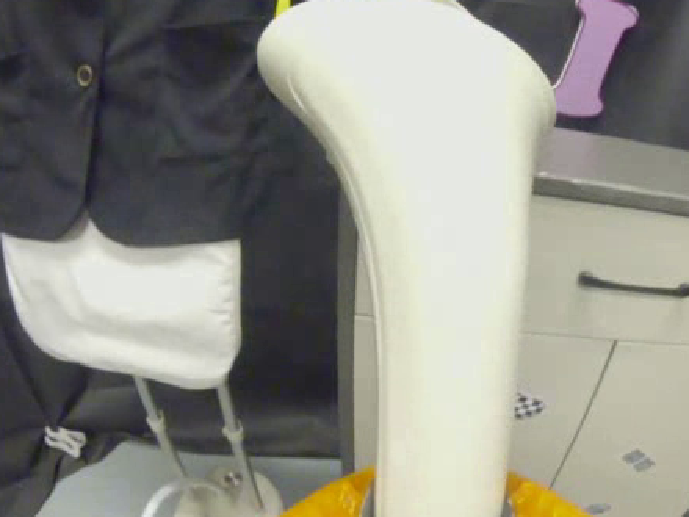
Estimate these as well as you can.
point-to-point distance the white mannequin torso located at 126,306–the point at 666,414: 61.1 centimeters.
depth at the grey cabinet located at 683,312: 39.7 centimeters.
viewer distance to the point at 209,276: 49.2 centimeters.
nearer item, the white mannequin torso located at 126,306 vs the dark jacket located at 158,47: The dark jacket.
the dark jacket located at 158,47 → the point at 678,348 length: 61.9 centimeters.
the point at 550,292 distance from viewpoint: 41.8 centimeters.
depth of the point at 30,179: 48.4 centimeters.
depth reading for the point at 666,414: 45.4 centimeters.
